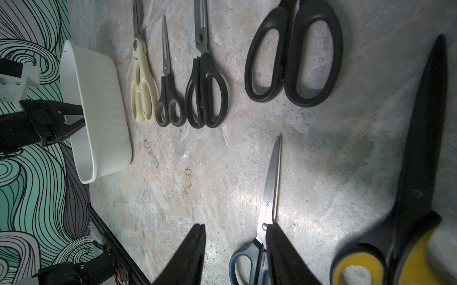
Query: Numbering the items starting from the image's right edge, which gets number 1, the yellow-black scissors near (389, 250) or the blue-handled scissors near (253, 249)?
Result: the yellow-black scissors
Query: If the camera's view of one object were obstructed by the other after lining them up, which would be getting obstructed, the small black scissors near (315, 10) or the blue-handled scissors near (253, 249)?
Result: the blue-handled scissors
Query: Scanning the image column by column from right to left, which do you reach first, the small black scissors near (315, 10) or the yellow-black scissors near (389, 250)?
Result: the yellow-black scissors
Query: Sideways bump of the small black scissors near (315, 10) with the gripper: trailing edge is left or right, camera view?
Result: left
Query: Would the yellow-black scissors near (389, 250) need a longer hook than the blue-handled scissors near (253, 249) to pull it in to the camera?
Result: no
